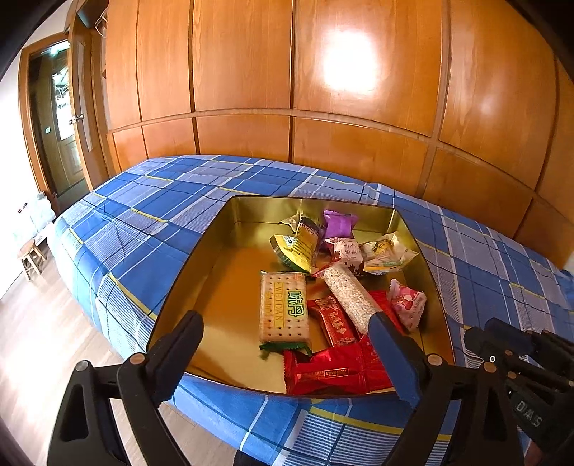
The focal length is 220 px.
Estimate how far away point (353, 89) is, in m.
0.420
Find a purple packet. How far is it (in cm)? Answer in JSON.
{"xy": [339, 224], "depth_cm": 31.7}
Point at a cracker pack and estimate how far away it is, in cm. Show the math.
Position in the image: (284, 309)
Endpoints: (260, 310), (307, 310)
Size in the image = 307 - 260 = 47 px
Physical size ≈ 4.8 cm
Distance = focal length · physical size / size in the image = 220 · 4.8 / 47 = 22.5 cm
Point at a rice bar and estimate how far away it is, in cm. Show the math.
Position in the image: (350, 296)
Endpoints: (339, 303), (362, 285)
Size in the image = √((362 - 339)² + (303 - 285)²) = 29 px
Physical size ≈ 3.0 cm
Distance = focal length · physical size / size in the image = 220 · 3.0 / 29 = 22.8 cm
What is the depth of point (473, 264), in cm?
30.9
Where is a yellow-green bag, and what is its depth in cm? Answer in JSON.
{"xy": [296, 246], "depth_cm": 27.0}
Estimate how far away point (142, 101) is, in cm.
66.0
